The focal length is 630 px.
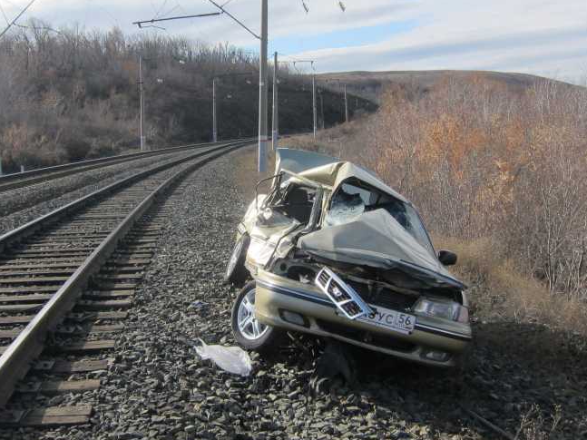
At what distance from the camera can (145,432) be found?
3.70 meters

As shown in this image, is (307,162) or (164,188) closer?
(307,162)

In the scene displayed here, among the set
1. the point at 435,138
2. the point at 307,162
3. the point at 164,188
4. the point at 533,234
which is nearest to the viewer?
the point at 307,162

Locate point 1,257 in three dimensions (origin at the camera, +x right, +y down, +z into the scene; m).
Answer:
(-4.09, 0.52, 8.52)

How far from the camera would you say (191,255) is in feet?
29.6

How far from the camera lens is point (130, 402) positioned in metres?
4.14

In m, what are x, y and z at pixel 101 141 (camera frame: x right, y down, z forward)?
(-15.41, -6.33, 49.42)

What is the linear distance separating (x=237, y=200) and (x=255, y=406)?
1253 centimetres

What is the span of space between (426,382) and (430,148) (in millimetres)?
10624

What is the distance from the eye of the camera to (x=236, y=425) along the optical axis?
3.94 meters

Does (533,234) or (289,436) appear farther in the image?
(533,234)

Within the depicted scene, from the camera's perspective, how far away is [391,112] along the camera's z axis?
2342 centimetres

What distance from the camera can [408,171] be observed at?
1506 centimetres

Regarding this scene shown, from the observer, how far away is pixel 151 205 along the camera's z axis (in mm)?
14355

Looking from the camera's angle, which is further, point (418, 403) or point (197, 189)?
point (197, 189)

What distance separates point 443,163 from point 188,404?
10677 mm

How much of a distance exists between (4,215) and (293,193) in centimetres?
822

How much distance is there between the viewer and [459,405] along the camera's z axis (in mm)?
4687

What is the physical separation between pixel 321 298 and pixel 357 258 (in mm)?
391

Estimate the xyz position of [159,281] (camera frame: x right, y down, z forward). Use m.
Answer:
(-1.62, 0.75, 7.49)

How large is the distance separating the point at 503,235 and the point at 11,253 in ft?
26.3

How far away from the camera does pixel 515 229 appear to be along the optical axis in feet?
35.7

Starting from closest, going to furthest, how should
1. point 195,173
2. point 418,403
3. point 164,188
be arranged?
point 418,403 < point 164,188 < point 195,173
